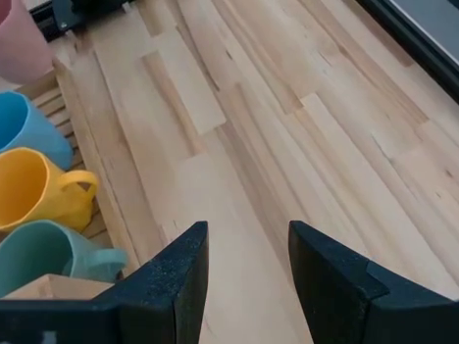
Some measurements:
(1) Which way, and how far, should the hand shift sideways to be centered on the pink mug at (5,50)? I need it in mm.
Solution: left: 250mm
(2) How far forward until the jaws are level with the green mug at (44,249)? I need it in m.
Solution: about 0.178m
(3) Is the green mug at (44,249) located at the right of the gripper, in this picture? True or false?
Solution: false
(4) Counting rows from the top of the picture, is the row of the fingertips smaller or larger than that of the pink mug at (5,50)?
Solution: larger
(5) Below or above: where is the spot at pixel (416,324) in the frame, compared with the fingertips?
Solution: below
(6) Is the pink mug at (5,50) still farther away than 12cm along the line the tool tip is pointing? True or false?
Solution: true
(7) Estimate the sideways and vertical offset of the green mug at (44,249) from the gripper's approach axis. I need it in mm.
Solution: left: 190mm / down: 123mm
